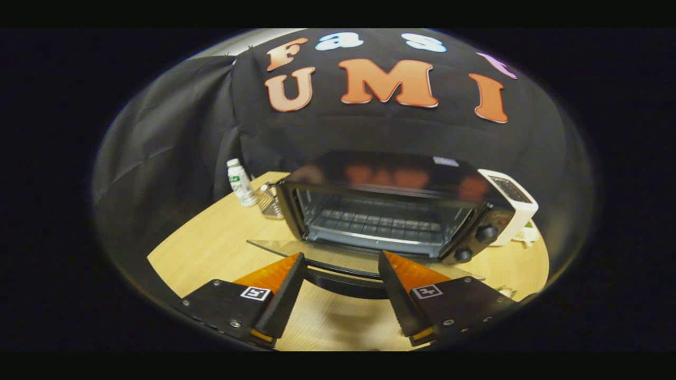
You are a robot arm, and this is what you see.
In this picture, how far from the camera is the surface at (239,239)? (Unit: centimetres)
It's 42.0 centimetres away.
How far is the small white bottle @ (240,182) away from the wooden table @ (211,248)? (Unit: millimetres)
Close to 267 millimetres.
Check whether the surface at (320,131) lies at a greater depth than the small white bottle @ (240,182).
yes
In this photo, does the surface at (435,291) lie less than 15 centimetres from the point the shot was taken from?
yes
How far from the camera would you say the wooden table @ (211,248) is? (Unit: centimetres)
That's 38.7 centimetres.
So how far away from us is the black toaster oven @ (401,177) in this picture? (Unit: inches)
Close to 10.3 inches.
